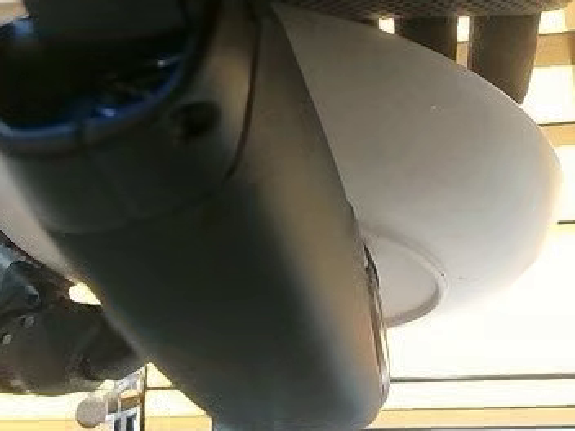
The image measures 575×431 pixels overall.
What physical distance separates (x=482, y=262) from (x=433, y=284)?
0.015 meters

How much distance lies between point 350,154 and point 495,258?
0.044 meters

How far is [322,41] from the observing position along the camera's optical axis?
0.294 feet

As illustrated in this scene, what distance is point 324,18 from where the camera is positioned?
0.085 metres

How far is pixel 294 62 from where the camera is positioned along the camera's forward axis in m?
0.063

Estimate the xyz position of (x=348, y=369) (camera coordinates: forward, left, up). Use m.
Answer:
(0.090, -0.011, -0.028)

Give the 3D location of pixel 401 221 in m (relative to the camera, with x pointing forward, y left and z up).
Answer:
(0.105, -0.025, -0.001)

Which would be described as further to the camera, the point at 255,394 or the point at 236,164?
the point at 255,394

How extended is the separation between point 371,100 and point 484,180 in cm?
2.9

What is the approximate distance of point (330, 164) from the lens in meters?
0.072

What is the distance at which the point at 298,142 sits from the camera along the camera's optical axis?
2.42 inches

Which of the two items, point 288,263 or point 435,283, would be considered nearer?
point 288,263

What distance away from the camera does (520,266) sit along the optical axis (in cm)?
11.6

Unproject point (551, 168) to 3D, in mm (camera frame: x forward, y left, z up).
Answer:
(95, -55, 10)

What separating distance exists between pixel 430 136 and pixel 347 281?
0.032 metres

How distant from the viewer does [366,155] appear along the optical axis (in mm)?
99

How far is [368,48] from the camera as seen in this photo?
85mm

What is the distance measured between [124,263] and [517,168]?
0.238 feet

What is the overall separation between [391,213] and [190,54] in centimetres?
6.3

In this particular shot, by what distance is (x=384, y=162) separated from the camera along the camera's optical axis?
0.099 meters

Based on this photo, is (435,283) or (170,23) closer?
(170,23)
